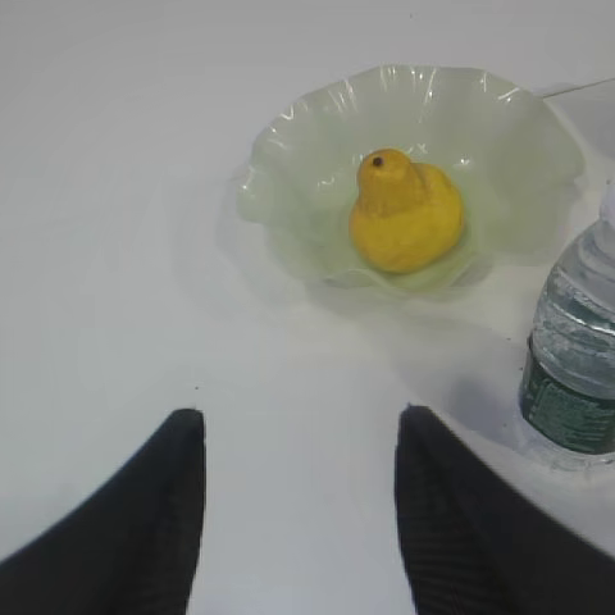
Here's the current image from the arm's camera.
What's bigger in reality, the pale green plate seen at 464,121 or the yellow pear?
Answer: the pale green plate
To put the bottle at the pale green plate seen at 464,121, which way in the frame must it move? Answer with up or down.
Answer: up
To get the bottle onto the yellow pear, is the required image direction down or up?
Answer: up
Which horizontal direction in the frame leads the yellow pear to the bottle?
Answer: right
